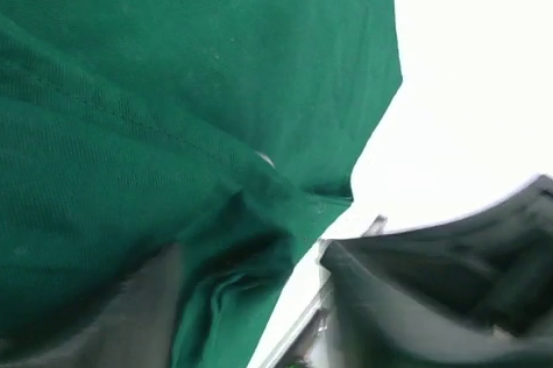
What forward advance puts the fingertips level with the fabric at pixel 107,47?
33 mm ahead.

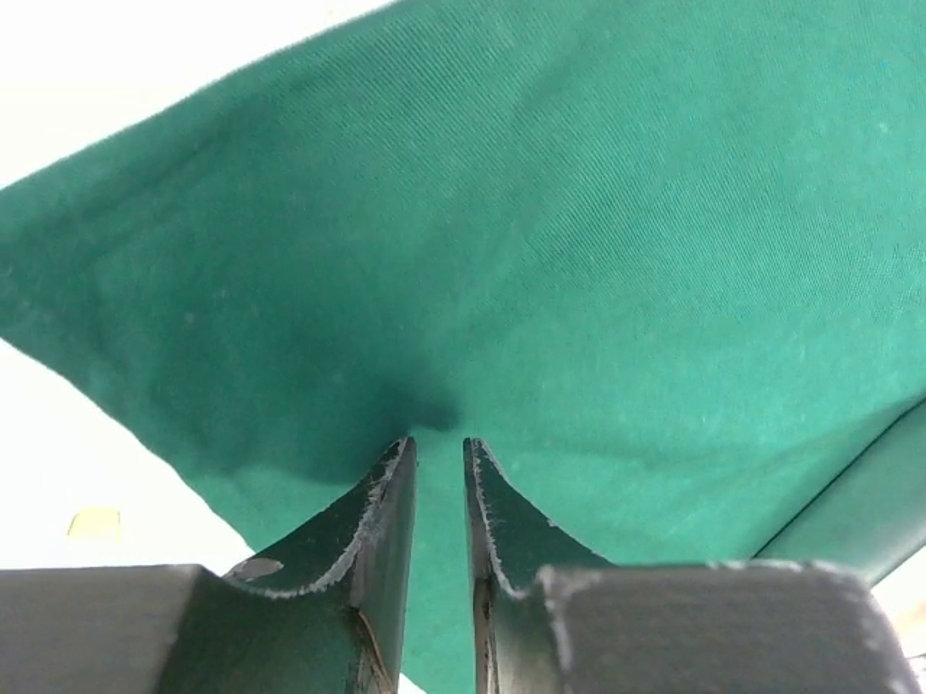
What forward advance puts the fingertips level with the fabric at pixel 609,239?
30 mm ahead.

